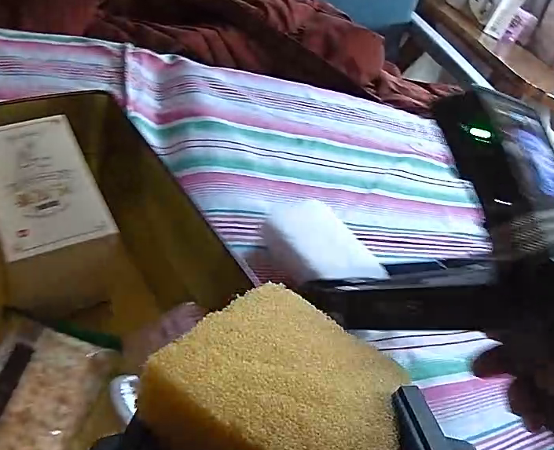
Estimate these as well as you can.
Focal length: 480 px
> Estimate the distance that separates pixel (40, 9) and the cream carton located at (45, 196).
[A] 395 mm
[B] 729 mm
[A] 395 mm
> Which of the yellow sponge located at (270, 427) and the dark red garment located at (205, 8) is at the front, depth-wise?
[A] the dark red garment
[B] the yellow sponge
[B] the yellow sponge
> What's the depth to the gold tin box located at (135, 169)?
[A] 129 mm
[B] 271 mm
[B] 271 mm
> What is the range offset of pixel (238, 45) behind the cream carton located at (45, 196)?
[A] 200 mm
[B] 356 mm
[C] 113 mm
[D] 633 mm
[B] 356 mm
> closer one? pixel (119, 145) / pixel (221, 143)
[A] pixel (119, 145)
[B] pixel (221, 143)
[A] pixel (119, 145)
